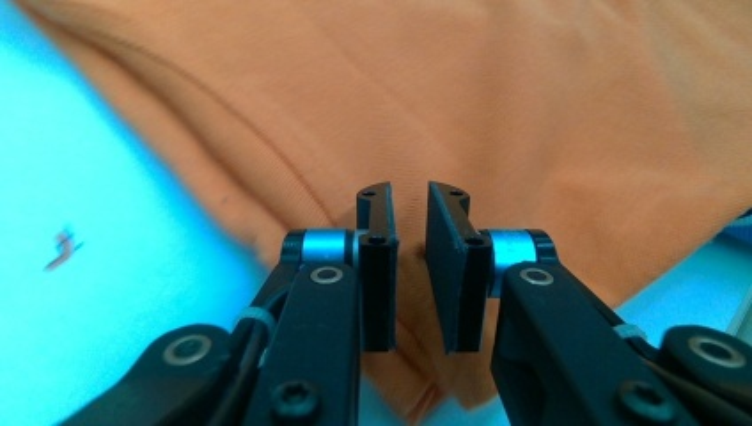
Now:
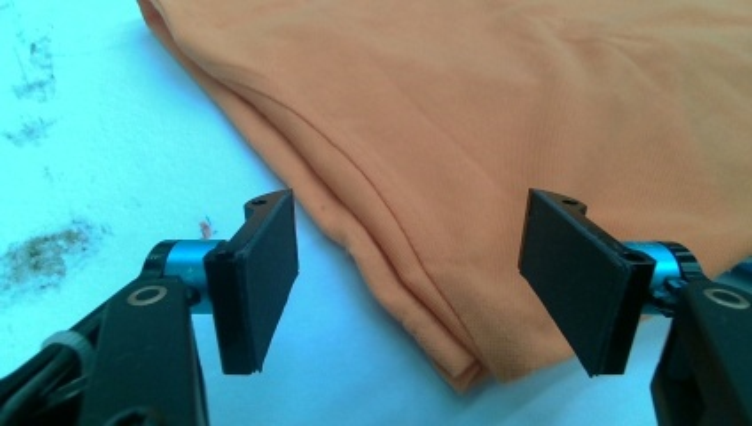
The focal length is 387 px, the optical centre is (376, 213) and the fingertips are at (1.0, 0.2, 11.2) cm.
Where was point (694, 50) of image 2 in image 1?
out of view
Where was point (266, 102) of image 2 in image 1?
[137, 55]
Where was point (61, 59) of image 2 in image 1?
out of view
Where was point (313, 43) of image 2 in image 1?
out of view
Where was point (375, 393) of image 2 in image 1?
out of view
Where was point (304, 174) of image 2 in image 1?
[197, 155]
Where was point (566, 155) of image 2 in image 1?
[525, 105]
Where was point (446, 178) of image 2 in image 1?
[383, 146]
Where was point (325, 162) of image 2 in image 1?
[224, 137]
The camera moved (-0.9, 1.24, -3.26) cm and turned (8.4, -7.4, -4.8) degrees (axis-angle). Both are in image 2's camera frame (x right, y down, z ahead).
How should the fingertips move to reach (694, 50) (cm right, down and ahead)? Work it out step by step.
In image 1: out of view, so can't triangulate
Depth by eye ≈ 21.0 cm
Right of the camera ≈ 17.5 cm
Down from the camera ≈ -8.9 cm
From the fingertips = (right, down, depth) - fingertips = (17.5, -8.9, 21.0) - (1.0, 0.2, 11.2) = (16.5, -9.1, 9.8) cm
If I closed now, would that point be between the fingertips? no
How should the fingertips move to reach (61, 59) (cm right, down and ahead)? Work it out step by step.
In image 1: out of view, so can't triangulate
Depth by eye ≈ 21.1 cm
Right of the camera ≈ -17.4 cm
Down from the camera ≈ -8.5 cm
From the fingertips = (right, down, depth) - fingertips = (-17.4, -8.5, 21.1) - (1.0, 0.2, 11.2) = (-18.4, -8.7, 9.9) cm
If I closed now, would that point be between the fingertips? no
